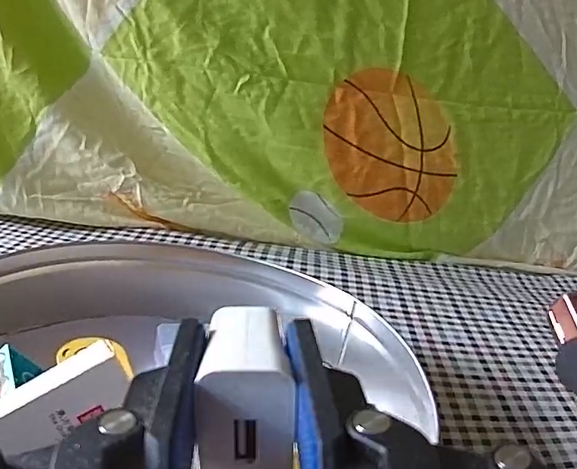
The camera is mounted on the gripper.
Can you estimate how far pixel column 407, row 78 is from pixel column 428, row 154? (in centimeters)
8.3 cm
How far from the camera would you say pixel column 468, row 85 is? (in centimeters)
44.9 cm
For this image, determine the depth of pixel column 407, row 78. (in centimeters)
44.5 cm
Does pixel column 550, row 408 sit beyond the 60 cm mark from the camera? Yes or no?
no
